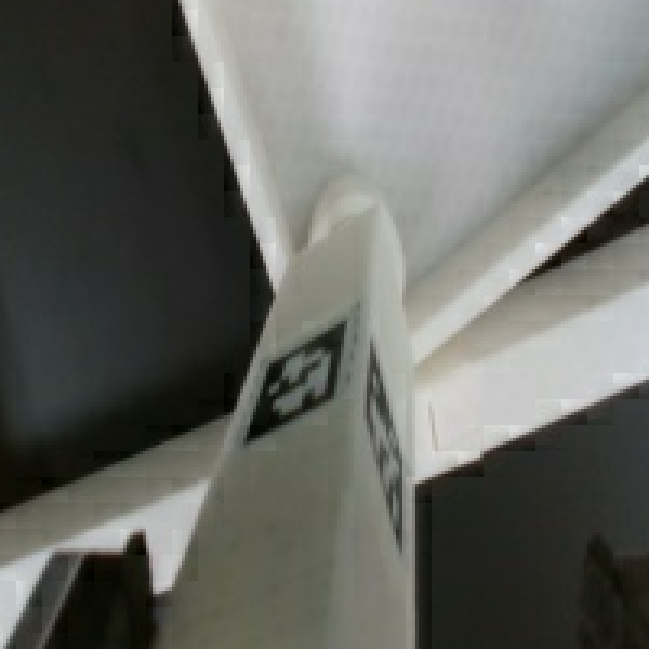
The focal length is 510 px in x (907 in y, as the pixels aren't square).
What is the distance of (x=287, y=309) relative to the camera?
14.5 centimetres

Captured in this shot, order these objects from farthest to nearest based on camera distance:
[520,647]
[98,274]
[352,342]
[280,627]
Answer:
[520,647], [98,274], [352,342], [280,627]

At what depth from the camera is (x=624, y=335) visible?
17.8 cm

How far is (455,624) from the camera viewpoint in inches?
9.19

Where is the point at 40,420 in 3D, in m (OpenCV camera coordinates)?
(-0.114, 0.022, 0.210)

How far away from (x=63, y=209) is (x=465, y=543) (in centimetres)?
18.1

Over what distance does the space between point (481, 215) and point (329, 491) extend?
123mm

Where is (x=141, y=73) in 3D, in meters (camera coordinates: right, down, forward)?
(-0.066, -0.051, 0.186)

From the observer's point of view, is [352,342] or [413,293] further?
[413,293]

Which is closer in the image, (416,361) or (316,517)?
(316,517)

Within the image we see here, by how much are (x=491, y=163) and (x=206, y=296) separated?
113 millimetres

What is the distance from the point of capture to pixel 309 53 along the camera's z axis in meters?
0.182

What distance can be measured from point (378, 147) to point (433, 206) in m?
0.025

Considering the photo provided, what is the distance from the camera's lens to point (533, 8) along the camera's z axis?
0.593 feet

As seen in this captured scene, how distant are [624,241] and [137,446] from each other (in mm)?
200

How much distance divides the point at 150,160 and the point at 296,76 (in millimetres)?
58

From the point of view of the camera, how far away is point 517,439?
0.710 feet

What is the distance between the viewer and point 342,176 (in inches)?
7.38

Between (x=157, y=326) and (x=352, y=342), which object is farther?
(x=157, y=326)

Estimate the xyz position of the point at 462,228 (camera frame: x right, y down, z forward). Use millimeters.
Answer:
(53, -21, 195)

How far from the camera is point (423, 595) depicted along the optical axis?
23.0cm

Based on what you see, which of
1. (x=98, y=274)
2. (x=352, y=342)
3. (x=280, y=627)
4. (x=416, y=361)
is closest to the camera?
(x=280, y=627)

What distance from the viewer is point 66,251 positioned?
19.8cm
